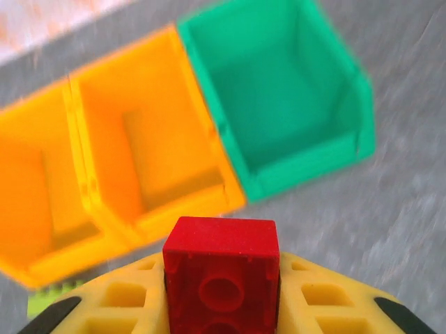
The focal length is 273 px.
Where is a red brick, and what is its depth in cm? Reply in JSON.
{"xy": [222, 275], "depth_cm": 6.9}
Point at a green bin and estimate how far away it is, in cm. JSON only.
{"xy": [348, 104], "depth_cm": 23.2}
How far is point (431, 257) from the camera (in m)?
0.235
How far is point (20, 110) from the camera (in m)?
0.279
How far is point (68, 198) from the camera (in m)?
0.325
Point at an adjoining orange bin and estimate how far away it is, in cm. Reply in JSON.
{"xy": [160, 222], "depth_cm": 25.3}
